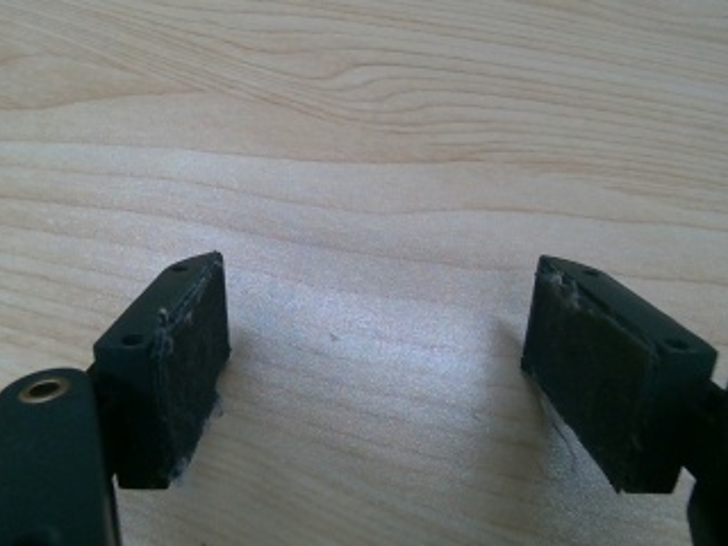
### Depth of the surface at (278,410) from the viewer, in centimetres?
9.9

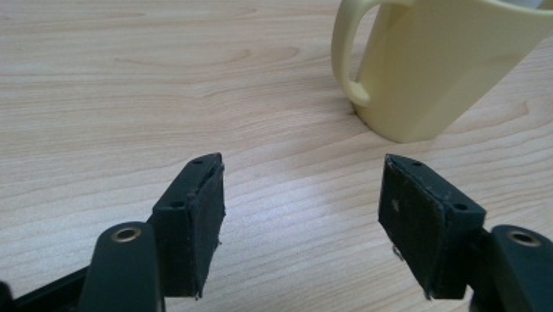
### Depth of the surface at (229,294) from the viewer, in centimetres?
14.1

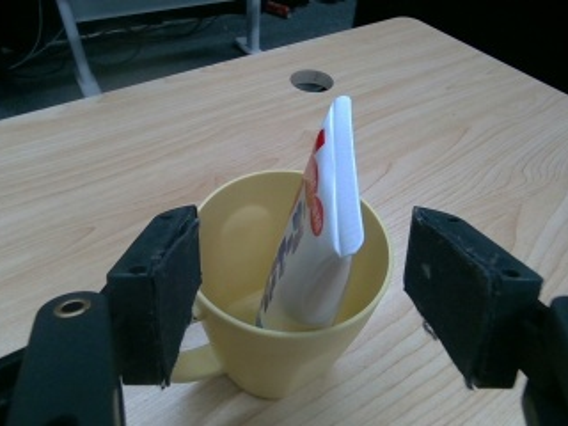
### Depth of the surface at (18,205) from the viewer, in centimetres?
28.7

